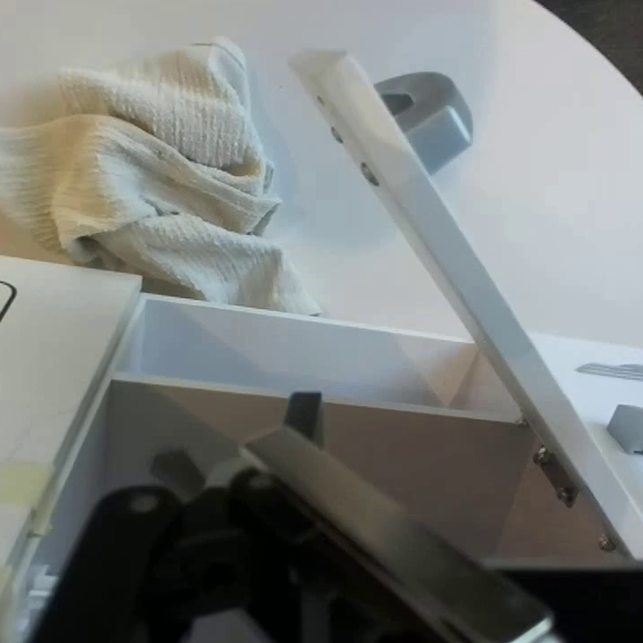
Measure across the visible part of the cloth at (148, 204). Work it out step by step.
Physical size ≈ 16.7 cm
Edge pixels: (35, 238), (272, 167)
Size in pixels = sqrt((272 - 35)^2 + (238 - 167)^2) = 247 px
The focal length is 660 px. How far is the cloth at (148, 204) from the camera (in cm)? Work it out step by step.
Distance = focal length * physical size / size in pixels = 660 * 16.7 / 247 = 44.6 cm
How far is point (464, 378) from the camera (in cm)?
49.2
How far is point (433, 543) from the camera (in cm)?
8.8
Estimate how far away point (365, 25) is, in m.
0.449
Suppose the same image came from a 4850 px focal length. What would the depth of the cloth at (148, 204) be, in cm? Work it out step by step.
Distance = focal length * physical size / size in pixels = 4850 * 16.7 / 247 = 327.9 cm
